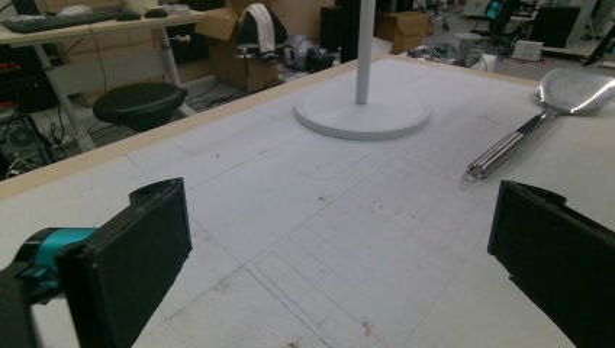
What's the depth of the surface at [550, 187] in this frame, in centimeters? 33.2 centimeters from the camera.
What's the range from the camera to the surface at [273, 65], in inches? It's about 90.8 inches away.
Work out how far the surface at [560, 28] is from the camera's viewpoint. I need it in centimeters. Its depth is about 301.0 centimeters.
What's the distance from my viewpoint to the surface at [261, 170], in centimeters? 37.2 centimeters, roughly.
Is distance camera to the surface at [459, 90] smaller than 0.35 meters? nope
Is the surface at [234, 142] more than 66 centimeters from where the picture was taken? nope
